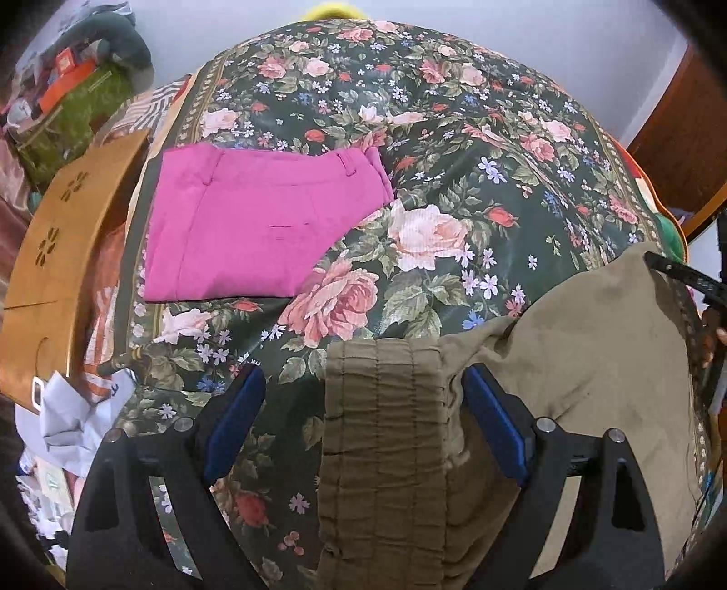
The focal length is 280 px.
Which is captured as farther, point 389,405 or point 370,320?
point 370,320

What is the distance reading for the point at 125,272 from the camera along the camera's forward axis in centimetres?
19.5

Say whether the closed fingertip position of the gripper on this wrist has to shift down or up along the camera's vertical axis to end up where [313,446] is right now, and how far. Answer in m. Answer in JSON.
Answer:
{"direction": "down", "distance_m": 0.046}

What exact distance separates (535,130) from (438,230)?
13.25 inches

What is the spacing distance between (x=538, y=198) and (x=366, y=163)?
0.570ft

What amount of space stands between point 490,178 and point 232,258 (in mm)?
222

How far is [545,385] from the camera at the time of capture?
0.371 ft

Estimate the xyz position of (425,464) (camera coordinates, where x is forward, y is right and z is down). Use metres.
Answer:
(0.092, 0.023, 0.068)

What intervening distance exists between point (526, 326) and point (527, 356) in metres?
0.016

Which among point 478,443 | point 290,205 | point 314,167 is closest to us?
point 478,443

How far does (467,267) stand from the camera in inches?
6.39

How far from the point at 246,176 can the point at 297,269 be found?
11.7cm

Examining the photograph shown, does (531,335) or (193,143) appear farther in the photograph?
(193,143)

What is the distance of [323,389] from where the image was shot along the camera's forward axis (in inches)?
5.46

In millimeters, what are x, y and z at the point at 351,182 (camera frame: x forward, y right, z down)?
(267, -14, -112)

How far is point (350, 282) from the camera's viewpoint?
0.533 feet

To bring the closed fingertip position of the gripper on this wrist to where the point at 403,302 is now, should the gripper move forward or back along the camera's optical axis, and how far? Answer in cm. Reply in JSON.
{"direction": "forward", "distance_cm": 2.4}

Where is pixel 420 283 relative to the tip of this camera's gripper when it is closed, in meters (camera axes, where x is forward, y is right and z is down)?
(0.028, 0.032, -0.040)

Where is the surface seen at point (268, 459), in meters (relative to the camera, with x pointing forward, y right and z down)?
(0.123, -0.052, 0.089)

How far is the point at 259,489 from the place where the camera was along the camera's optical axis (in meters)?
0.113

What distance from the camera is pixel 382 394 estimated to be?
107 mm

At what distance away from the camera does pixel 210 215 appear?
8.75 inches

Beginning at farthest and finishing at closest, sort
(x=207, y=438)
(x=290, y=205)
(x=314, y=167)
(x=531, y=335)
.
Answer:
(x=314, y=167) > (x=290, y=205) > (x=531, y=335) > (x=207, y=438)

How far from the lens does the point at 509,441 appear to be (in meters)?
0.066

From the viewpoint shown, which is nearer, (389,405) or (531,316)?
(389,405)

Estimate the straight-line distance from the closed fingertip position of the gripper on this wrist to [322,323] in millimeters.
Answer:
36

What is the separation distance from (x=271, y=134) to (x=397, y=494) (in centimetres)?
36.1
